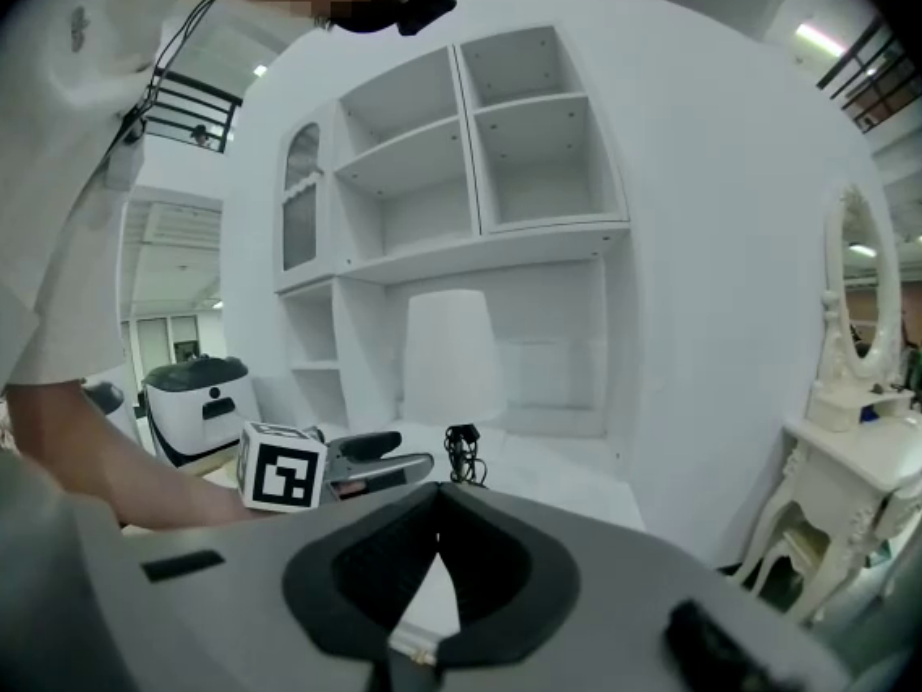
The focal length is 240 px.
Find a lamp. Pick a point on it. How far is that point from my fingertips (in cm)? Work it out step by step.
Where the fingertips would meet: at (421, 477), depth ~ 10.7 cm
Lamp: at (449, 355), depth ~ 31.4 cm
Forward = object depth - fingertip depth = 31.4 - 10.7 = 20.7 cm
Right of the fingertips ~ 2.4 cm
Down from the fingertips ~ -6.2 cm
Total distance = sqrt(forward**2 + right**2 + down**2) = sqrt(20.7**2 + 2.4**2 + (-6.2)**2) = 21.7 cm
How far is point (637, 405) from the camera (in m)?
0.390
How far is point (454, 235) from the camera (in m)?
0.732
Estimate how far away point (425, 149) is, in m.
0.547
